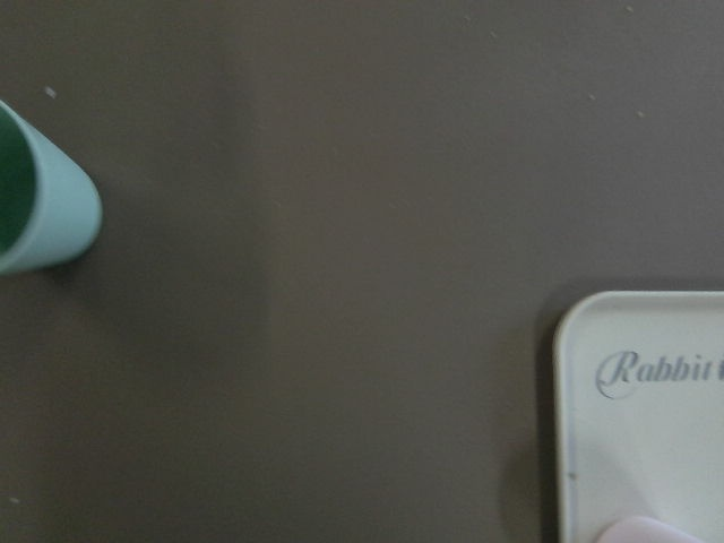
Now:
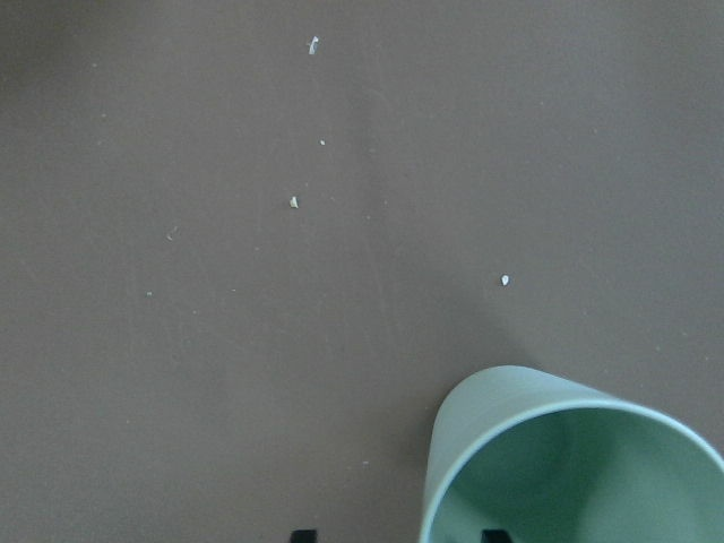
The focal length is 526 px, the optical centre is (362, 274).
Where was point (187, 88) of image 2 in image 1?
out of view
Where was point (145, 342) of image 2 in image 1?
out of view
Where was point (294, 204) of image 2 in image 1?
out of view
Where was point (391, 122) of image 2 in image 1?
out of view
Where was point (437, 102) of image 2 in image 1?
out of view
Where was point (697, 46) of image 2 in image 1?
out of view
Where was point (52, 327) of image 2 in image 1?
out of view
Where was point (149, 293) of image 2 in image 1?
out of view
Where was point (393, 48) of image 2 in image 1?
out of view
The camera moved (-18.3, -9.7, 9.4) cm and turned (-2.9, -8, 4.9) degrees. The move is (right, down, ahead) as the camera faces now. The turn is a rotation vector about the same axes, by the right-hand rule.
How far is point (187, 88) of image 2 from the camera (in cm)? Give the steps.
Match in image 1: out of view, so can't triangulate
Depth ≈ 20.4 cm
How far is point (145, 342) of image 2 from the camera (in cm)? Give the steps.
Match in image 1: out of view, so can't triangulate
Depth ≈ 20.9 cm
